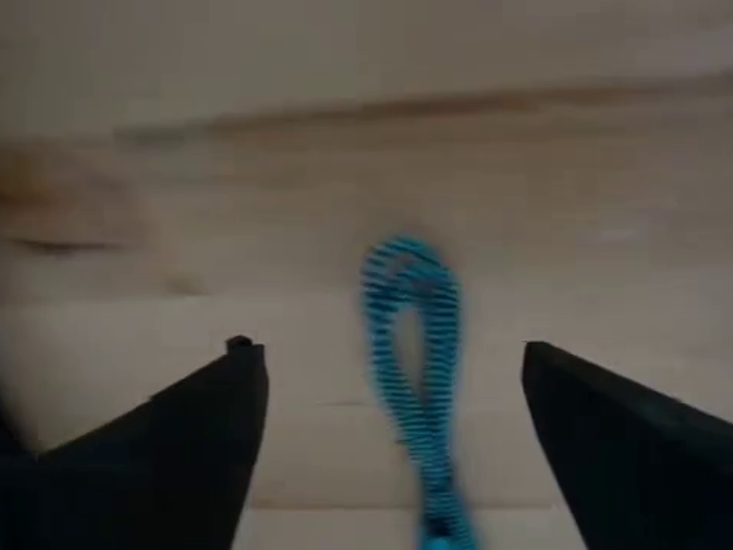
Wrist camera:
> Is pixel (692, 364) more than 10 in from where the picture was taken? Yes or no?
no
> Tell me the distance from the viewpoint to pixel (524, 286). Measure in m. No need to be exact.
That's 0.14 m.
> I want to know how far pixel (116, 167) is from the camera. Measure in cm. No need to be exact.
The depth is 13 cm.
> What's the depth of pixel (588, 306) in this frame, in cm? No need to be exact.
I'd say 14 cm.
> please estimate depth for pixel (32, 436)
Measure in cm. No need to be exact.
Approximately 19 cm.
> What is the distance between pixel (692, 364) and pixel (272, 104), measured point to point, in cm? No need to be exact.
Somewhere around 14 cm.
